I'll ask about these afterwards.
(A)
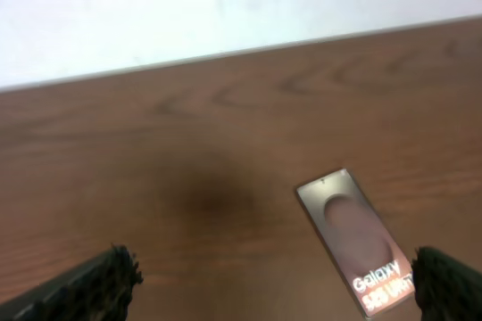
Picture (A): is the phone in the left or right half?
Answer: Right.
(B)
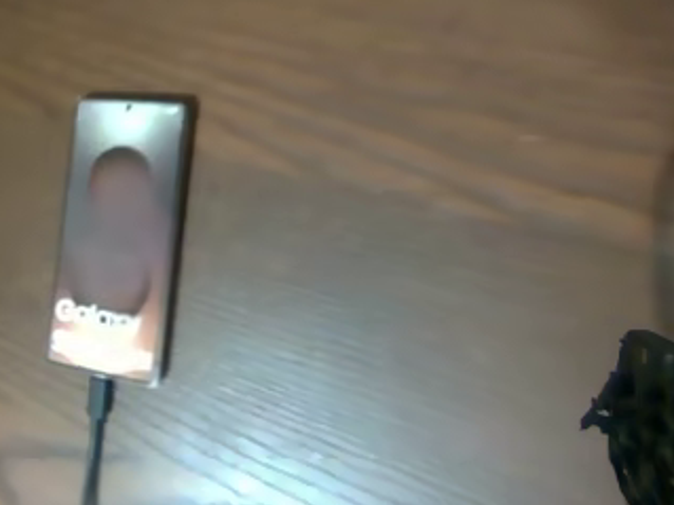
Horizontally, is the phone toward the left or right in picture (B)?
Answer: Left.
